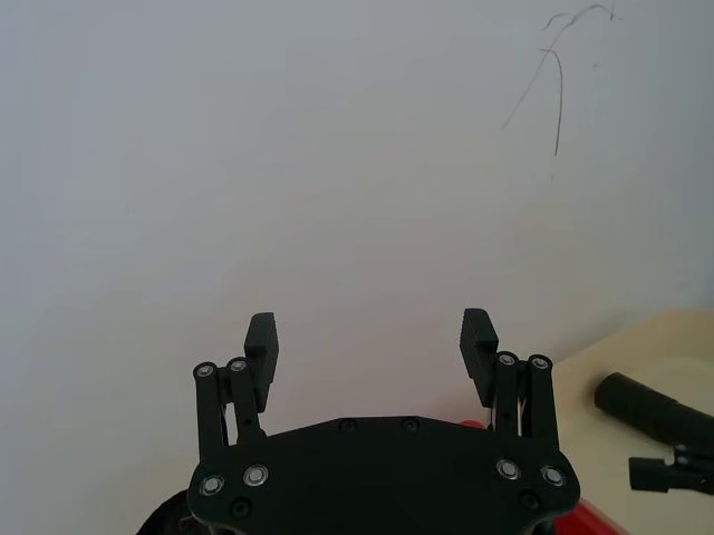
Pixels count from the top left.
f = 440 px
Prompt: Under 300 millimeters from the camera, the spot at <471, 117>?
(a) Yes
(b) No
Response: b

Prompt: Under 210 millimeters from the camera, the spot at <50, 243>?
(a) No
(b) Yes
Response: a

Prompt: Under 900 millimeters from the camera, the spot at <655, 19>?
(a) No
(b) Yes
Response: b

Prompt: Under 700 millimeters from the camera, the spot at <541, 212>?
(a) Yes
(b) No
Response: a

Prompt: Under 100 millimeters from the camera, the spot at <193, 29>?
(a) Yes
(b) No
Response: b

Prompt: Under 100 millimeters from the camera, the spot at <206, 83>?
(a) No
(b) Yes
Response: a

